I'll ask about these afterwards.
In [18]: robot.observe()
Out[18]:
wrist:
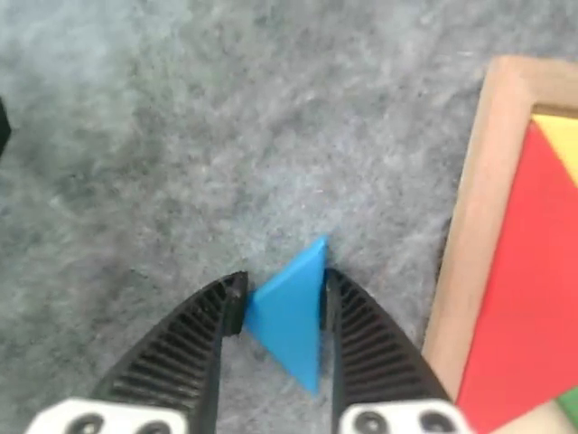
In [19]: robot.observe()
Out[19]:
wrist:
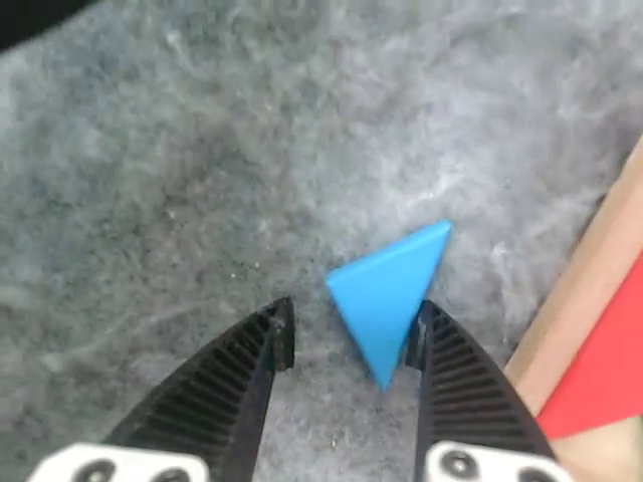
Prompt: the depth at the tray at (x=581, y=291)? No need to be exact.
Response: 0.12 meters

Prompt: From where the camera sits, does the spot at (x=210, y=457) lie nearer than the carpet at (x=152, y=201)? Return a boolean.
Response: true

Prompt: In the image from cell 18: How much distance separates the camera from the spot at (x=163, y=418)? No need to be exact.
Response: 0.07 meters

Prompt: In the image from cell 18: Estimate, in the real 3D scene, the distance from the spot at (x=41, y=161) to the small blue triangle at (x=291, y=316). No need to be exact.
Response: 0.10 meters

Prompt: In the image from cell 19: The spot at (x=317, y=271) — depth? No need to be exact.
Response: 0.13 meters

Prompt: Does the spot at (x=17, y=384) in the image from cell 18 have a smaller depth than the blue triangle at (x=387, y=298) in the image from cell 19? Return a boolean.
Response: false

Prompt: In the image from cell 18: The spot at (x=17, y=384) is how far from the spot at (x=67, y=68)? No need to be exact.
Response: 0.11 meters

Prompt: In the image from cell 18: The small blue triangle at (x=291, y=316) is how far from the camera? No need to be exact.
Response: 0.12 meters

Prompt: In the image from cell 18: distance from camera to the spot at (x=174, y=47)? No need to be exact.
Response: 0.12 meters

